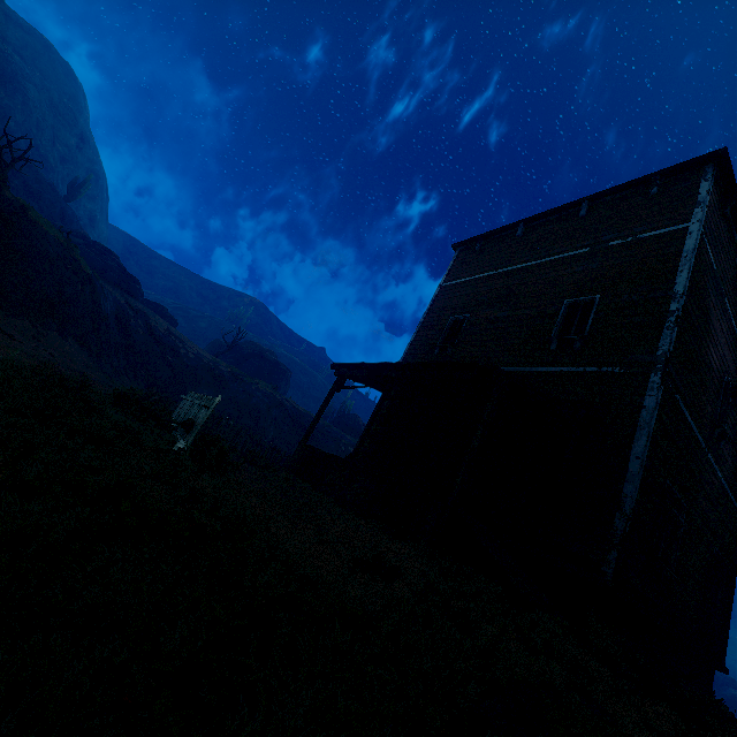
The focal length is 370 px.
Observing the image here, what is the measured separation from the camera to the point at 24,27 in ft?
165

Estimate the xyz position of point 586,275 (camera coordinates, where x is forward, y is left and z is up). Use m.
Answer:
(9.73, -5.76, 2.45)

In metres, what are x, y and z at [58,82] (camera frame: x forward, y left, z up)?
(53.75, 45.27, 41.74)

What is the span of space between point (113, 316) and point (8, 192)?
771 centimetres

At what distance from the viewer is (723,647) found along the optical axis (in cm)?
967

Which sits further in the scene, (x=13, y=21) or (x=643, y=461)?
(x=13, y=21)

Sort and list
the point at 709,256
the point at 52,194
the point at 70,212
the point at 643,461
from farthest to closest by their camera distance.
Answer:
the point at 70,212 > the point at 52,194 > the point at 709,256 > the point at 643,461

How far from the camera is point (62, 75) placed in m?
55.1

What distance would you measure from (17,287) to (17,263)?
3.70 feet

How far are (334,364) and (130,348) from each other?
17986 mm

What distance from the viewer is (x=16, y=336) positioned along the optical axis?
412 inches

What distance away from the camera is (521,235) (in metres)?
12.9

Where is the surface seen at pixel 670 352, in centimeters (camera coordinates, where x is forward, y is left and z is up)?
(726, -595, 31)

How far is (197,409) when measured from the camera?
7453 millimetres

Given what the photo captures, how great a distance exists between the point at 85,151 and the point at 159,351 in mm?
49758

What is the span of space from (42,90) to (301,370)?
165ft

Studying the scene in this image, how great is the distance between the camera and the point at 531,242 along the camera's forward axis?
483 inches

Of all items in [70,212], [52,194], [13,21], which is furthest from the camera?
[13,21]

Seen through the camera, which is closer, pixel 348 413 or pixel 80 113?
pixel 348 413

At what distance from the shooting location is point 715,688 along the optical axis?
130 feet

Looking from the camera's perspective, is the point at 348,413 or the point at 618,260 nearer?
the point at 618,260

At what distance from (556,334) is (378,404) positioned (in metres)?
6.18

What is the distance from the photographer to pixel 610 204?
10625 mm
